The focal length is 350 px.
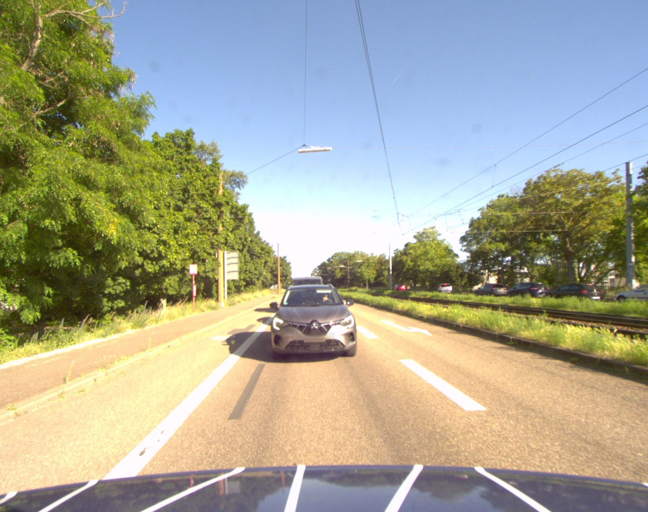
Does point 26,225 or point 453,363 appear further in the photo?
point 26,225

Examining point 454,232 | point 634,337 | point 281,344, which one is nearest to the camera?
point 281,344

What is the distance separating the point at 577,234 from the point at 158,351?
39.9m

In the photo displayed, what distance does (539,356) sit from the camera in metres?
7.34

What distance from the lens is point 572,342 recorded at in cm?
719

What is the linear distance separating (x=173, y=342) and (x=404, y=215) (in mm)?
23256

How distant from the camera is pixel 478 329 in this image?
410 inches

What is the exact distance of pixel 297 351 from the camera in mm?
6841

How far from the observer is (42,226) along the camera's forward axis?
273 inches

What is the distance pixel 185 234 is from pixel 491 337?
12463 millimetres

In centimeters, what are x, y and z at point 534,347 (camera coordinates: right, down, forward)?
(462, 204, 779)

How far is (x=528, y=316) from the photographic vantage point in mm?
16491

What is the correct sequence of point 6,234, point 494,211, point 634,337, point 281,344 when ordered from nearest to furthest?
point 281,344, point 6,234, point 634,337, point 494,211

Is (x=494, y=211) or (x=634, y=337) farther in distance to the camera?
(x=494, y=211)

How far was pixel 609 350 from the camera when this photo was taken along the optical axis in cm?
699

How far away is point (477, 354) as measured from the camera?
7.98m

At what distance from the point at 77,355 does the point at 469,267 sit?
66169mm

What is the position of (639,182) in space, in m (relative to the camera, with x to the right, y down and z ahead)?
(24.03, -5.44, 29.04)

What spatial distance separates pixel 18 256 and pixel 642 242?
42.1 meters

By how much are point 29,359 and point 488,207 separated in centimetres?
5564

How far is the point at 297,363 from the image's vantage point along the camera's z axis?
741cm

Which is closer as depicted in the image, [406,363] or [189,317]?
[406,363]

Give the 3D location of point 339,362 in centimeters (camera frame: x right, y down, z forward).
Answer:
(31, 233, 741)
